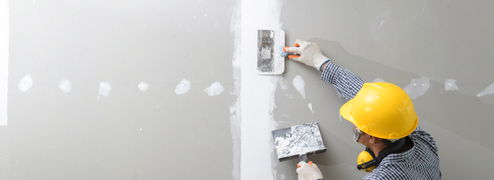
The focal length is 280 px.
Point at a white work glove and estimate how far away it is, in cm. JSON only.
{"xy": [308, 54], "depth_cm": 117.6}
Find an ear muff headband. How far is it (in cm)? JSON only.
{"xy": [381, 155], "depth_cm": 100.0}
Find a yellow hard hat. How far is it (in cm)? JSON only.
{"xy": [381, 111], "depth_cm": 93.6}
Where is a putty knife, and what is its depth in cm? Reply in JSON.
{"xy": [298, 142], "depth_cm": 118.9}
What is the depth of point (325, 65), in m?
1.17
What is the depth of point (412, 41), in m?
1.29
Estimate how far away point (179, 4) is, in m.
1.16
